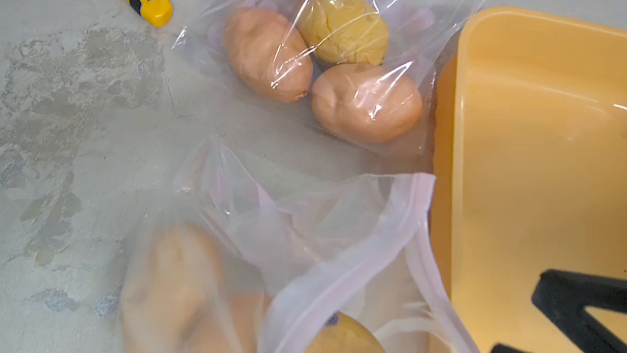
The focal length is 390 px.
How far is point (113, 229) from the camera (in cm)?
32.9
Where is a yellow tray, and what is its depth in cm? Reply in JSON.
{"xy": [596, 172], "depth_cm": 38.3}
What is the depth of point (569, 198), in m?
0.37
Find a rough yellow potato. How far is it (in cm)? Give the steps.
Location: (340, 25)
Opposite edges: (297, 17), (387, 42)
Span in pixels = sqrt((387 - 297)**2 + (42 - 17)**2) = 93 px
True span ~ 8.0 cm
Distance = focal length * true span / span in pixels = 390 * 8.0 / 93 = 33.5 cm
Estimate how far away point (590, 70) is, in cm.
38.0
